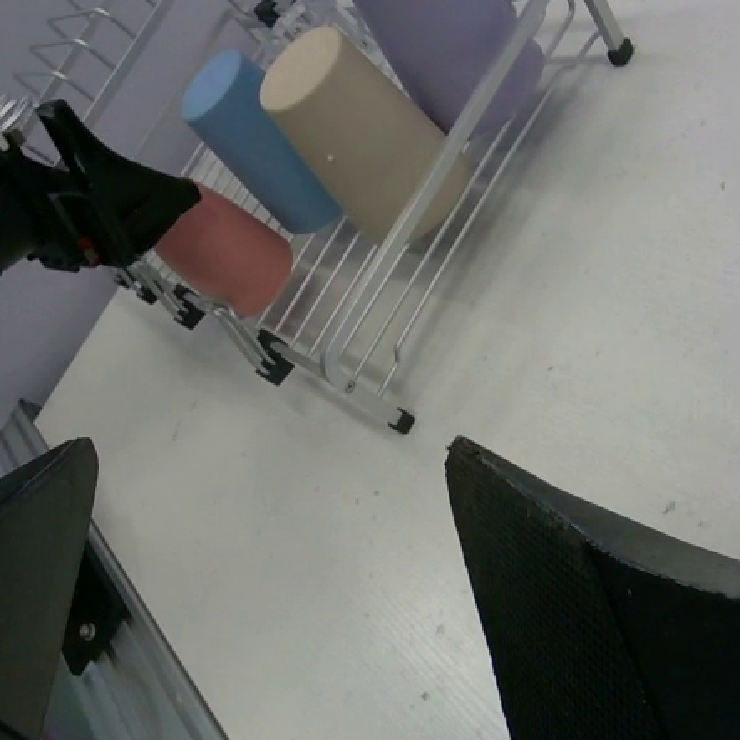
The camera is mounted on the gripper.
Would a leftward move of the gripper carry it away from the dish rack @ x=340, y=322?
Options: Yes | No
Yes
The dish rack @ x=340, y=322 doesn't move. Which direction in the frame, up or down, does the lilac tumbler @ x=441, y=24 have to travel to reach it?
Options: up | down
down
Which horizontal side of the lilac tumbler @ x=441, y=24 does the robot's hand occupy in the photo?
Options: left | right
left
